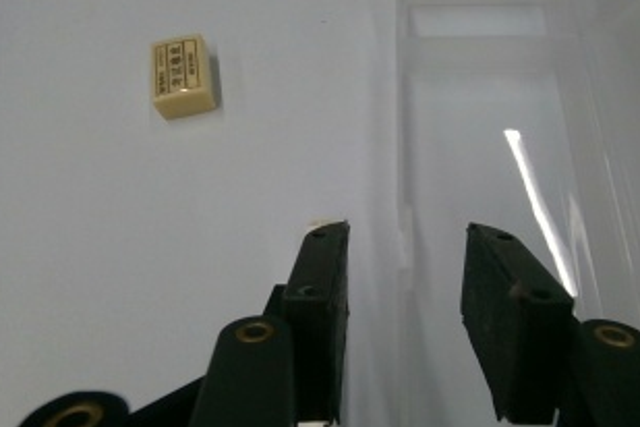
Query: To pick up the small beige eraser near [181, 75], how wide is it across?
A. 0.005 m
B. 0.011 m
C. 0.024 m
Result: C
